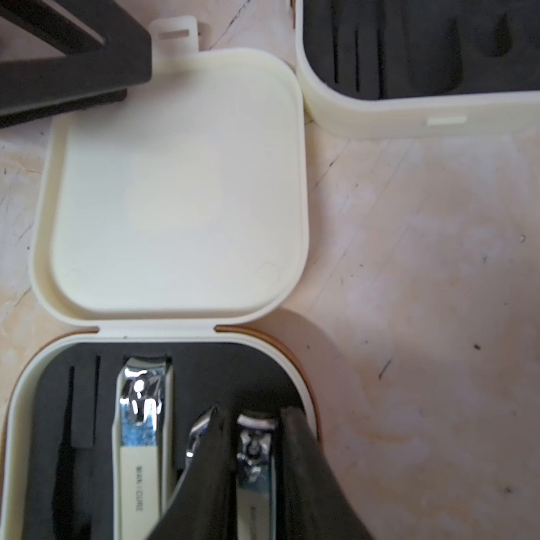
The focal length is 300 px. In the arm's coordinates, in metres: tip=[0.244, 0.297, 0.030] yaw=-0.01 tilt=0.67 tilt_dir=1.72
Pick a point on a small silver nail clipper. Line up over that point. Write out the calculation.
Small silver nail clipper: pixel (255, 462)
Where the gripper would land: (252, 439)
Gap right in the image ≈ 0.001 m
Gap up in the image ≈ -0.006 m
Image right, in the arm's axes = (cos(yaw), sin(yaw)) = (cos(-0.01), sin(-0.01)) = (1.000, -0.010)
Image up, in the arm's axes = (-sin(yaw), cos(yaw)) = (0.010, 1.000)
Move = gap right * image right + gap up * image up = 0.001 * (1.000, -0.010) + (-0.006) * (0.010, 1.000) = (0.001, -0.006) m
New position = tip + move = (0.244, 0.297) + (0.001, -0.006) = (0.245, 0.291) m
Length of the move = sqrt(0.001^2 + (-0.006)^2) = 0.006 m
Lined up before moving (within 0.02 m)? 0.006 < 0.02, so yes
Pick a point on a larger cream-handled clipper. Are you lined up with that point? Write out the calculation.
Larger cream-handled clipper: pixel (141, 435)
Where the gripper would land: (252, 439)
Gap right in the image ≈ -0.040 m
Gap up in the image ≈ -0.002 m
Image right, in the arm's axes = (cos(yaw), sin(yaw)) = (cos(-0.01), sin(-0.01)) = (1.000, -0.010)
Image up, in the arm's axes = (-sin(yaw), cos(yaw)) = (0.010, 1.000)
Move = gap right * image right + gap up * image up = -0.040 * (1.000, -0.010) + (-0.002) * (0.010, 1.000) = (-0.040, -0.002) m
New position = tip + move = (0.244, 0.297) + (-0.040, -0.002) = (0.204, 0.295) m
Length of the move = sqrt((-0.040)^2 + (-0.002)^2) = 0.040 m
Lined up (within 0.02 m)? 0.040 >= 0.02, so no
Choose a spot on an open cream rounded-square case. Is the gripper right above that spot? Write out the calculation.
Open cream rounded-square case: pixel (12, 420)
Where the gripper would land: (252, 439)
Gap right in the image ≈ -0.095 m
Gap up in the image ≈ -0.001 m
Image right, in the arm's axes = (cos(yaw), sin(yaw)) = (cos(-0.01), sin(-0.01)) = (1.000, -0.010)
Image up, in the arm's axes = (-sin(yaw), cos(yaw)) = (0.010, 1.000)
Move = gap right * image right + gap up * image up = -0.095 * (1.000, -0.010) + (-0.001) * (0.010, 1.000) = (-0.095, 0.000) m
New position = tip + move = (0.244, 0.297) + (-0.095, 0.000) = (0.149, 0.297) m
Length of the move = sqrt((-0.095)^2 + 0.000^2) = 0.095 m
Lined up (within 0.02 m)? 0.095 >= 0.02, so no
